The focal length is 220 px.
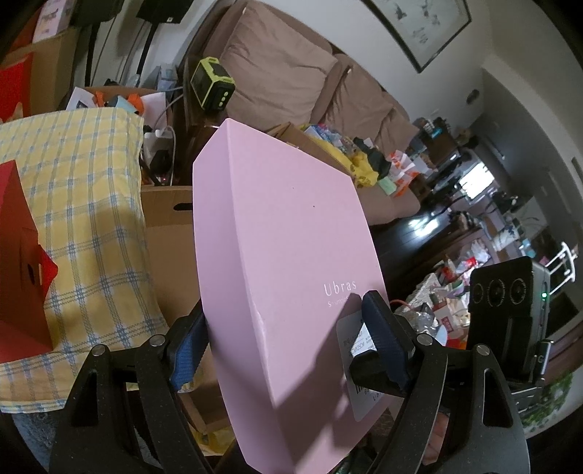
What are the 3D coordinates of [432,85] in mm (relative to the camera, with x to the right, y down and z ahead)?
(1470, -1535, 1582)

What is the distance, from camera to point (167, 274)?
385 mm

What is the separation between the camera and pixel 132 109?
18.71 inches

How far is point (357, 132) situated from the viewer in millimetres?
1259

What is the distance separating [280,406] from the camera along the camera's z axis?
6.6 centimetres

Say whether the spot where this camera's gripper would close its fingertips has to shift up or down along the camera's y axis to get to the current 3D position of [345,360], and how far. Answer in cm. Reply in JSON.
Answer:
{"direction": "down", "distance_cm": 2.7}

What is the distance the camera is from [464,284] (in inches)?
40.67

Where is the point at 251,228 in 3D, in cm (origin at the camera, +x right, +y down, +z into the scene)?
(-1.5, -0.2, 8.6)

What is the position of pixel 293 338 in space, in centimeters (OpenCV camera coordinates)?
(0.1, 4.0, 8.0)

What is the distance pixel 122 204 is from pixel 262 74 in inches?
29.98

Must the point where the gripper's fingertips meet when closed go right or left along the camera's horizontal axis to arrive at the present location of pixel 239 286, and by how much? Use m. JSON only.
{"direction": "left", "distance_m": 0.018}

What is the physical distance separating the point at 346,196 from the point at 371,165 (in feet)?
3.872

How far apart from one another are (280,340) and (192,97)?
579 mm

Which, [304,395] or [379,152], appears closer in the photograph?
[304,395]

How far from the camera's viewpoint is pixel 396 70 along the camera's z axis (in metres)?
1.291

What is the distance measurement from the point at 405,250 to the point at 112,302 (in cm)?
227.9

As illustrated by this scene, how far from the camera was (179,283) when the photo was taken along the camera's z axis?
39.0 centimetres

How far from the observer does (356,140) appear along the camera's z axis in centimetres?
117.8

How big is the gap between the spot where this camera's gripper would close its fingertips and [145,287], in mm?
149

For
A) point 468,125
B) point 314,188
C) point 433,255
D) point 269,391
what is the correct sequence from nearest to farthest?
point 269,391
point 314,188
point 433,255
point 468,125

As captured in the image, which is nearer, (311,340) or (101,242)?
(311,340)

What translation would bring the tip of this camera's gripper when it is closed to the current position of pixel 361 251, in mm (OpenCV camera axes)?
(46, -24, 8)

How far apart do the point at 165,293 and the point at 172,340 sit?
35.2 cm

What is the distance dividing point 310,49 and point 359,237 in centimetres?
103.1

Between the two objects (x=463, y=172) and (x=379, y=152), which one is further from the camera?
(x=463, y=172)

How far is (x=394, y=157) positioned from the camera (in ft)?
4.087

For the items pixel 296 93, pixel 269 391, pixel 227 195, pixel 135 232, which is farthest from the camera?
pixel 296 93
